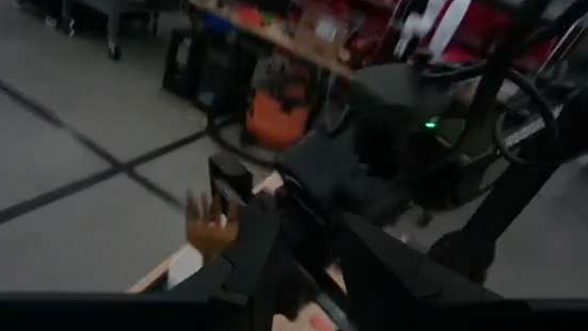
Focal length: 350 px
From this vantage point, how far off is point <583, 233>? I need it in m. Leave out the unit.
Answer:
3.46
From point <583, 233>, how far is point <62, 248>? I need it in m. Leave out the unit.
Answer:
4.36
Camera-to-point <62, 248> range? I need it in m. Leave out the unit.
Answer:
1.36
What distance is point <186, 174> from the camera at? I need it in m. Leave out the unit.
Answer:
2.09
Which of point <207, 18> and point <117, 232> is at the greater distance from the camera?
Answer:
point <207, 18>
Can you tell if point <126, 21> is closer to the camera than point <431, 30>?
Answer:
no
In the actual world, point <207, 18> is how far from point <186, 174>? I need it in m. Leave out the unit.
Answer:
1.70
